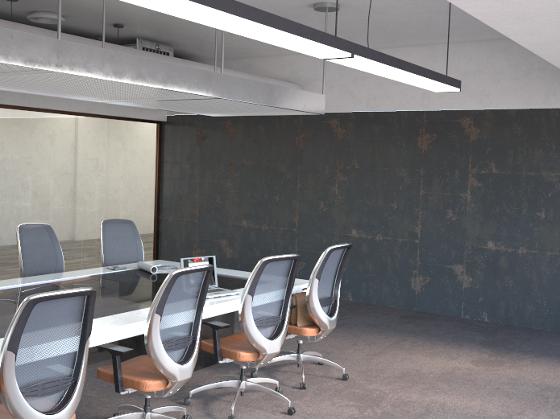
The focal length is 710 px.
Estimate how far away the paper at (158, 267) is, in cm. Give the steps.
Edge pixels: (138, 268), (177, 265)
Real size: about 37.4 cm
Size in the image = sqrt((177 - 138)^2 + (268 - 265)^2) = 39 px
Depth = focal length * real size / size in the image = 710 * 37.4 / 39 = 680.9 cm
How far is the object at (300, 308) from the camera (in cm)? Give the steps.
Edge pixels: (304, 290), (304, 326)
Real size: about 30.6 cm
Size in the image = 326 - 290 = 36 px
Depth = focal length * real size / size in the image = 710 * 30.6 / 36 = 603.5 cm
